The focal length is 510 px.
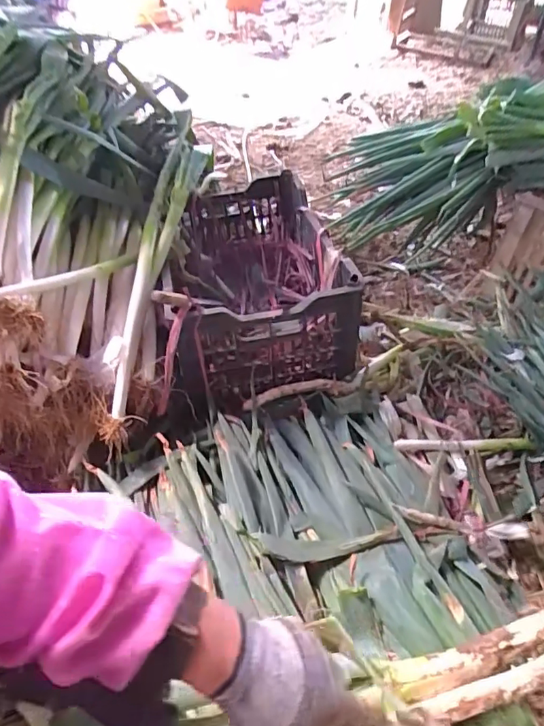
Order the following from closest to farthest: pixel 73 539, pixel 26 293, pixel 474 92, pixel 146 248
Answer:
pixel 73 539 → pixel 26 293 → pixel 146 248 → pixel 474 92

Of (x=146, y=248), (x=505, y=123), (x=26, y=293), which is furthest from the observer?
(x=505, y=123)

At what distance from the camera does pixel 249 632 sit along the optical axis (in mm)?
363

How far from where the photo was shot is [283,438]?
2.841 ft

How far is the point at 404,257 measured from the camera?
1386 millimetres

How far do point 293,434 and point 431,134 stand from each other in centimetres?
81.3

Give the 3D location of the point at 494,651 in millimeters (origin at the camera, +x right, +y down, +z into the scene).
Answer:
(240, 311, 552)

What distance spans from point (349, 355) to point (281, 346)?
0.14 metres

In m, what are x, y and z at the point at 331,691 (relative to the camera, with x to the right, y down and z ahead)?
(0.043, 0.235, 0.366)

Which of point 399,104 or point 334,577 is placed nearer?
point 334,577

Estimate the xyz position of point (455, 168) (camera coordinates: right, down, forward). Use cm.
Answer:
(41.4, -43.8, 115.6)

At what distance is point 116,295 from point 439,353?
62.9 cm

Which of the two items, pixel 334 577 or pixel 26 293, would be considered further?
pixel 26 293

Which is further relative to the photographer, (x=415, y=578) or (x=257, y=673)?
(x=415, y=578)

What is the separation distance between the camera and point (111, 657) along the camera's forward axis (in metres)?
0.30

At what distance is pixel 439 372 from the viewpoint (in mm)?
983

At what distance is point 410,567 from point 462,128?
38.18 inches

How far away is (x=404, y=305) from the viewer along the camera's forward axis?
1.24m

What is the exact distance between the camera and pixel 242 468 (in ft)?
2.63

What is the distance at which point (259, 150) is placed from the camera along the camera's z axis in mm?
1895

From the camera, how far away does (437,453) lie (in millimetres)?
900

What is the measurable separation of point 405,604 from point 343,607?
0.253 ft

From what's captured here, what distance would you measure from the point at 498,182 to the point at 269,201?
49.8 cm
